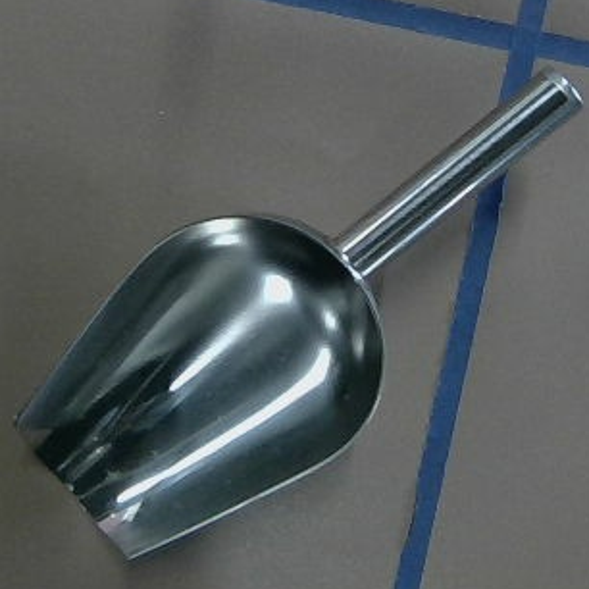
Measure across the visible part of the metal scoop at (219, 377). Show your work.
Actual span ~ 19.5 cm
Edges: (88, 509), (458, 139)
Span in the image = sqrt((458 - 88)**2 + (509 - 139)**2) = 523 px
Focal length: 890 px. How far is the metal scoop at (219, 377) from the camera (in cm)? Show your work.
Depth = focal length * actual span / span in the image = 890 * 19.5 / 523 = 33.2 cm
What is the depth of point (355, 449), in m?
0.353
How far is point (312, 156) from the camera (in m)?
0.349
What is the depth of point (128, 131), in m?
0.349
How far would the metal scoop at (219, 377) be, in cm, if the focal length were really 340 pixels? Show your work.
Depth = focal length * actual span / span in the image = 340 * 19.5 / 523 = 12.7 cm
